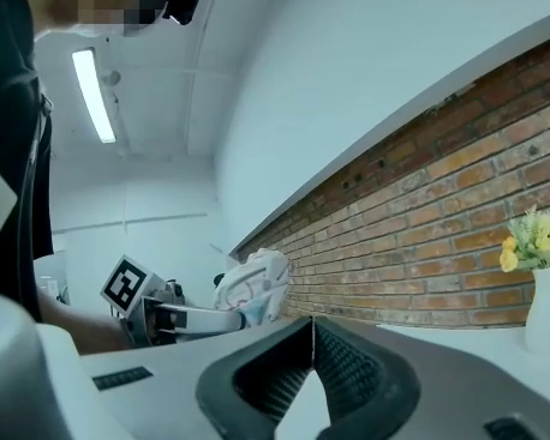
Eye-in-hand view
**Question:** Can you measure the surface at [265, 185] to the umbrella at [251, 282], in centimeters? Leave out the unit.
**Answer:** 96.4

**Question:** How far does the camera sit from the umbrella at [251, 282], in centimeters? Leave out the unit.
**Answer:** 23.0

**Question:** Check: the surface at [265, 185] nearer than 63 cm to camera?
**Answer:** no

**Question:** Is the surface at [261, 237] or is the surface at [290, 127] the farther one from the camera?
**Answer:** surface at [261, 237]

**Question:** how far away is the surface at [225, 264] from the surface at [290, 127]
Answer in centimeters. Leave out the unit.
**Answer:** 216.6

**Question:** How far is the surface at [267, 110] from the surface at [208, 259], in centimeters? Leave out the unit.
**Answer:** 208.5

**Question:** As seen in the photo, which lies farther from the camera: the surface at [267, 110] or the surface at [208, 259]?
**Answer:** surface at [208, 259]

